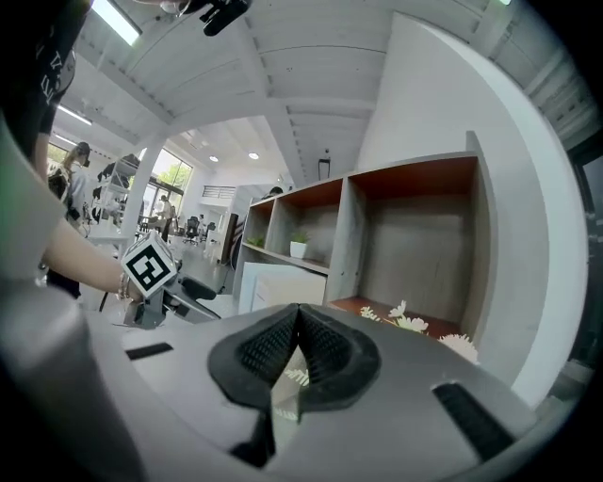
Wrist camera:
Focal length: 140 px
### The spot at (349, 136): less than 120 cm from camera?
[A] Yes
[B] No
[B]

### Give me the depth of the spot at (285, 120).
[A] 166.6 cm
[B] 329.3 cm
[A]

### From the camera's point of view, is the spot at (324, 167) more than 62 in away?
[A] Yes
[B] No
[A]

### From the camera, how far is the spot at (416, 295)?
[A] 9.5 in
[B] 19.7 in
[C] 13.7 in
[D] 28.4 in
[A]

